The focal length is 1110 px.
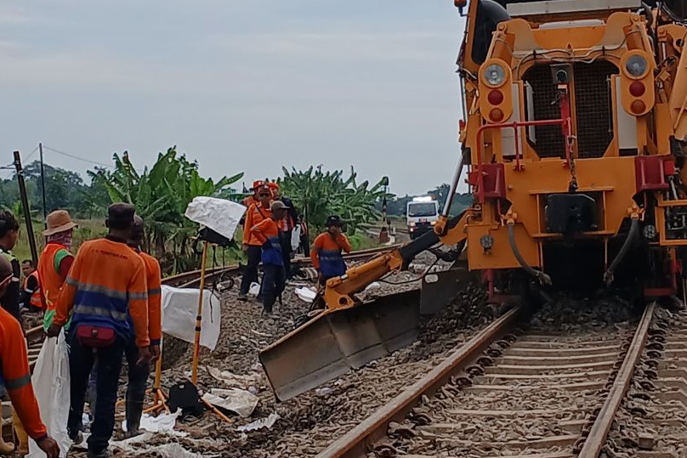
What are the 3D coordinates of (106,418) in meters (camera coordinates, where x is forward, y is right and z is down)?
(7.13, -1.52, 1.22)

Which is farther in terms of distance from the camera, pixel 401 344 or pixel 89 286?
pixel 401 344

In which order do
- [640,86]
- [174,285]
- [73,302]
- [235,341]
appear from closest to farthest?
[73,302] → [640,86] → [235,341] → [174,285]

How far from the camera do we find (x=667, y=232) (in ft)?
31.8

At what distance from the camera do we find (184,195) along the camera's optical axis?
21.5 meters

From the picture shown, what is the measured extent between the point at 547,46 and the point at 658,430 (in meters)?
5.03

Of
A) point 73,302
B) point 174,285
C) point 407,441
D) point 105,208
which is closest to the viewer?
point 407,441

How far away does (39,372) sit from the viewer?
7350 mm

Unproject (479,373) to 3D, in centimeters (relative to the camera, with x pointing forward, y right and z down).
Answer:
(805, 97, 103)

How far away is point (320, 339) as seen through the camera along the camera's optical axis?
10243mm

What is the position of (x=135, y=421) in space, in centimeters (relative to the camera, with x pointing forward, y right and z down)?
(817, -153, 142)

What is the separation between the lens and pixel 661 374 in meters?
7.80

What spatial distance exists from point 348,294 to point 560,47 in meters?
3.05

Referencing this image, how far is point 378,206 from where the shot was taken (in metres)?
45.0

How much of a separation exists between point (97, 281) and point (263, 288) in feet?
27.0

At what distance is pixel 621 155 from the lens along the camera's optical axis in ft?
33.2

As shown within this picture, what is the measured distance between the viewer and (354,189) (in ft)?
122

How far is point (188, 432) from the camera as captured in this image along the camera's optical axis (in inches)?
337

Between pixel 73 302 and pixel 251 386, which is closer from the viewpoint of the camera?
pixel 73 302

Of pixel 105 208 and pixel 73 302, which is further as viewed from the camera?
pixel 105 208

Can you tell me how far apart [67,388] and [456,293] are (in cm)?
520

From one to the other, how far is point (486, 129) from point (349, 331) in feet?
7.58

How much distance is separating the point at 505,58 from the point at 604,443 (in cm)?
517
